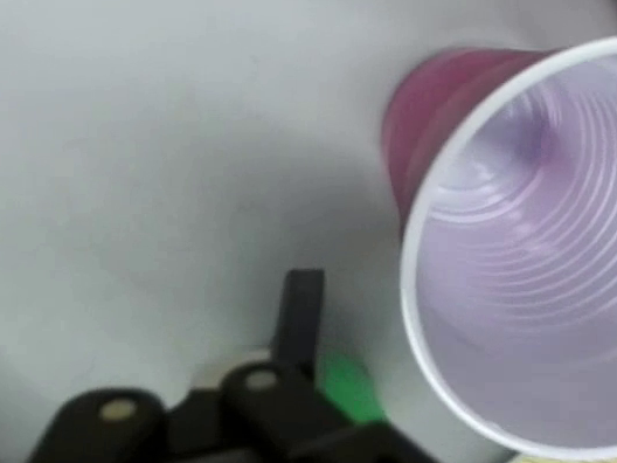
Would you say the point at (424, 60) is behind the point at (314, 407), depth-wise, from the camera's view? Reply YES or NO.
YES.

Compute the norm of the vector from the point at (525, 156) to the point at (424, 60). (in cm)
Approximately 4.6 cm.

Along the viewing direction, how far away is the point at (310, 253), in cm?
Approximately 29.0 cm.

Measure how far the point at (310, 253) and the point at (368, 214) are from each other. (in cm)
Approximately 2.4 cm.

How far from the camera would you say the point at (209, 425) is, in cm?
Approximately 11.9 cm.

